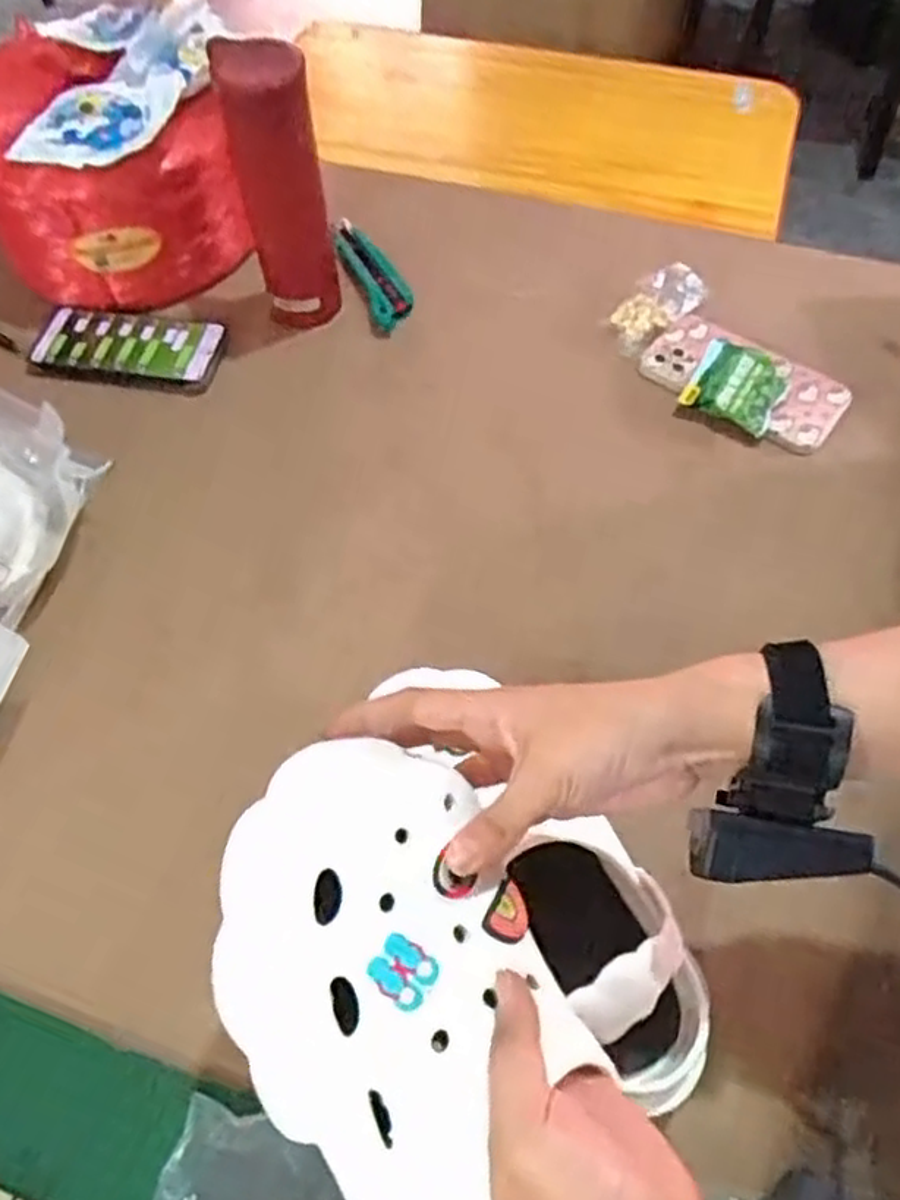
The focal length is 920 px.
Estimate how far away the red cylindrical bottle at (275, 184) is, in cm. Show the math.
Edge pixels: (252, 37), (298, 330)
Actual size across the view: about 23.2 cm
Size in pixels = sqrt((298 - 252)^2 + (330 - 37)^2) = 297 px
Distance from the camera = focal length * actual size / size in pixels = 920 * 23.2 / 297 = 71.9 cm
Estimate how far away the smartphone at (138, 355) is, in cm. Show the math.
Edge pixels: (36, 337), (222, 358)
Actual size across the view: about 15.9 cm
Size in pixels = sqrt((222 - 36)^2 + (358 - 337)^2) = 187 px
Distance from the camera = focal length * actual size / size in pixels = 920 * 15.9 / 187 = 78.2 cm
